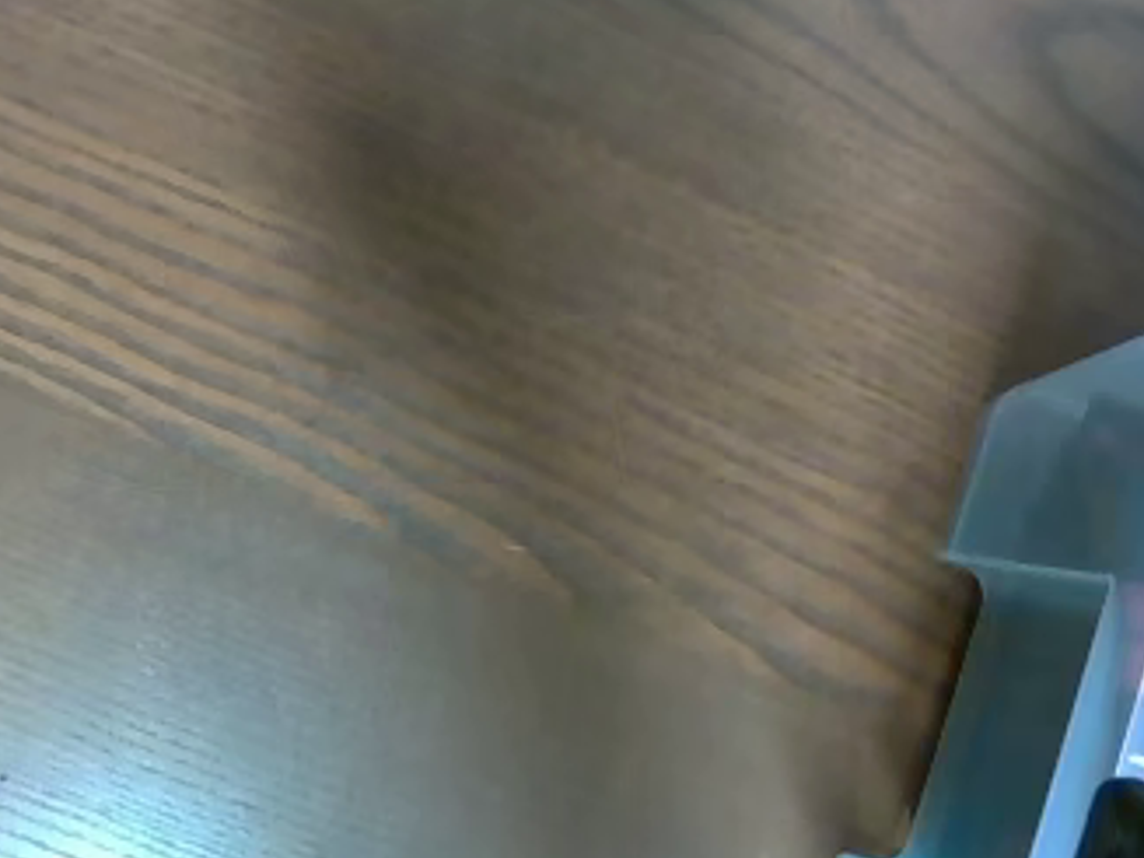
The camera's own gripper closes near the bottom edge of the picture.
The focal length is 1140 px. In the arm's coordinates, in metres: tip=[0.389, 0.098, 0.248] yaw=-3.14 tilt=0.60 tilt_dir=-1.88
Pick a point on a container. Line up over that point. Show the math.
Container: pixel (1110, 478)
Where the gripper would land: (322, 648)
Gap right in the image ≈ 0.215 m
Gap up in the image ≈ 0.053 m
Image right, in the arm's axes = (cos(yaw), sin(yaw)) = (cos(-3.14), sin(-3.14)) = (-1.000, -0.002)
Image up, in the arm's axes = (-sin(yaw), cos(yaw)) = (0.002, -1.000)
Move = gap right × image right + gap up × image up = 0.215 × (-1.000, -0.002) + 0.053 × (0.002, -1.000) = (-0.215, -0.053) m
Target = tip + move = (0.389, 0.098) + (-0.215, -0.053) = (0.174, 0.045) m
Length of the move = √((-0.215)² + (-0.053)²) = 0.221 m
Lined up before the move (within 0.02 m)? 0.221 ≥ 0.02, so no
